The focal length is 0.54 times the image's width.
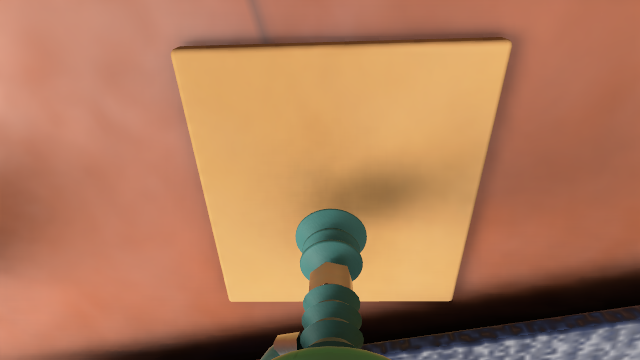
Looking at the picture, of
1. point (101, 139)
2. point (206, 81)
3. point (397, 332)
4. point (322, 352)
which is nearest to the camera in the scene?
point (322, 352)

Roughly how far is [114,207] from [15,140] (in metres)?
0.044

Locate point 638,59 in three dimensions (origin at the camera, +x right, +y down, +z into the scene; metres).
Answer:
(0.108, -0.041, 0.119)

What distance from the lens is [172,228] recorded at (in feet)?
0.527

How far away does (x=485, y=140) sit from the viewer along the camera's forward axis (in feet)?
0.415

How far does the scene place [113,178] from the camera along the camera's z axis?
0.484 ft

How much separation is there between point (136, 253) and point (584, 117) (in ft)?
0.653

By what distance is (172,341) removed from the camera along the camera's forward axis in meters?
0.204

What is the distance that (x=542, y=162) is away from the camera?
0.457ft

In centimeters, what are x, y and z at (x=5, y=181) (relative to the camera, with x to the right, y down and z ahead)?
(-13.4, 0.1, 15.0)

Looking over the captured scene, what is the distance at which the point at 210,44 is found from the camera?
0.119 metres

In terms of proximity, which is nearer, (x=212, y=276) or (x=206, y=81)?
(x=206, y=81)

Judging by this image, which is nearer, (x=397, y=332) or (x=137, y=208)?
(x=137, y=208)

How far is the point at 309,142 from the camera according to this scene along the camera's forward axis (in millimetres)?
128

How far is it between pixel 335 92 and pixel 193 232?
0.094 metres

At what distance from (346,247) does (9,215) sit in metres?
0.158

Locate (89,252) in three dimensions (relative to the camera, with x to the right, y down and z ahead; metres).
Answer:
(-0.111, 0.035, 0.169)

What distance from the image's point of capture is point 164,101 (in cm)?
13.0

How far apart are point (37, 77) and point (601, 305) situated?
0.272 meters

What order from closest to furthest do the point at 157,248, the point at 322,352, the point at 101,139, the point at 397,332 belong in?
the point at 322,352, the point at 101,139, the point at 157,248, the point at 397,332

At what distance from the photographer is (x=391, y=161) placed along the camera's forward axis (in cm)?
13.2

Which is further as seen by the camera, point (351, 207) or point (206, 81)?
point (351, 207)

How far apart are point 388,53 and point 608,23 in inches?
2.83
